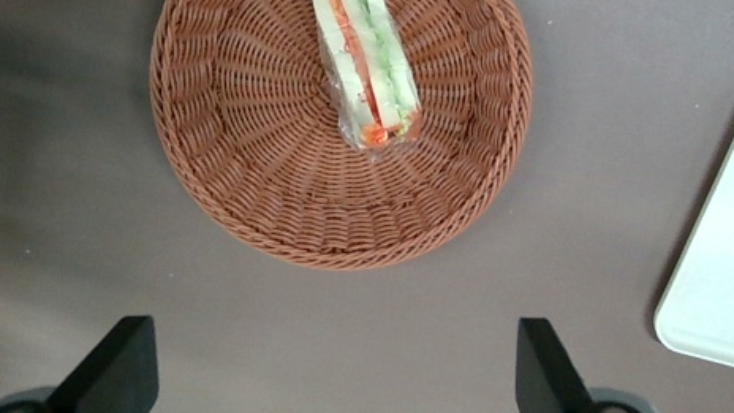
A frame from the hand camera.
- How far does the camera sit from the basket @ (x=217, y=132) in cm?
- 52.0 cm
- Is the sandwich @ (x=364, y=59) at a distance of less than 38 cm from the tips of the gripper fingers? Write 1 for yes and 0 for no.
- 1
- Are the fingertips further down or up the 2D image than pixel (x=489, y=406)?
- up
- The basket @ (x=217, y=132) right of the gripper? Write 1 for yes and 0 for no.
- 0
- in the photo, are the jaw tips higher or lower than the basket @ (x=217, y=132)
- lower
